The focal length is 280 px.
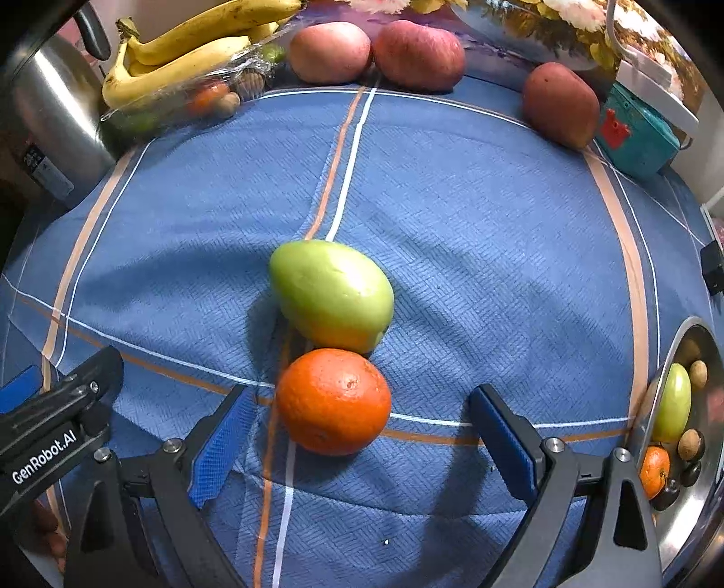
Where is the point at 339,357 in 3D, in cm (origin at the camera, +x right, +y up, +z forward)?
(-0.7, -1.5, 8.8)

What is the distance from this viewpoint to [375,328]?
0.10m

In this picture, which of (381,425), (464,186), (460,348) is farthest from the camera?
(464,186)

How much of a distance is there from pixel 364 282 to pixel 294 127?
0.468 feet

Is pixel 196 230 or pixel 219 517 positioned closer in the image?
pixel 219 517

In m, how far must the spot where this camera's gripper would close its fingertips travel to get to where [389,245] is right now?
0.07

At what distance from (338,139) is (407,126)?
0.05 meters

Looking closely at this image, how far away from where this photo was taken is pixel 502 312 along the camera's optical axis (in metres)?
0.12

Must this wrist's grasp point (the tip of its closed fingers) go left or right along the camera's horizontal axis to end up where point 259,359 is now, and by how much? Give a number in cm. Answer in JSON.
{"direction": "left", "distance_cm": 4.5}

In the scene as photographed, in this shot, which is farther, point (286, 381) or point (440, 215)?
point (440, 215)

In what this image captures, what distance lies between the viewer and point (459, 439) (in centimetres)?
10.4

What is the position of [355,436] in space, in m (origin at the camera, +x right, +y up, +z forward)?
(-0.002, -0.039, 0.081)

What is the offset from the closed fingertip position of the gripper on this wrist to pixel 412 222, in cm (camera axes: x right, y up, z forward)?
(2.5, 8.0, 0.3)

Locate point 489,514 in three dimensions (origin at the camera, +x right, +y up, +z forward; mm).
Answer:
(59, -93, 92)

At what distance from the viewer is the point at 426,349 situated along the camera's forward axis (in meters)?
0.12

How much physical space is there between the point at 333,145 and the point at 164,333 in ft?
0.48

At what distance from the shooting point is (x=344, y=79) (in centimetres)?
17.3

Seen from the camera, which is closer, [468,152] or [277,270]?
[277,270]

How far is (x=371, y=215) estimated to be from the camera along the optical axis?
136 mm

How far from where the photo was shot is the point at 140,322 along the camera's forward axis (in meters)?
0.12

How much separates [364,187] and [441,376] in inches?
4.12

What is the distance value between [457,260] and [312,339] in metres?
0.08

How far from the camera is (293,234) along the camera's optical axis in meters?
0.13

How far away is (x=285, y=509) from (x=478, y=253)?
5.87 inches

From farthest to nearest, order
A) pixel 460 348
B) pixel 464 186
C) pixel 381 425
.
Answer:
pixel 464 186
pixel 460 348
pixel 381 425

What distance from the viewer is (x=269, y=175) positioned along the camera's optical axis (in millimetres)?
146

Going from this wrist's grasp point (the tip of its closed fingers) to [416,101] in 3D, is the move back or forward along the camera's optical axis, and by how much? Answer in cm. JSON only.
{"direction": "forward", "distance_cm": 3.7}
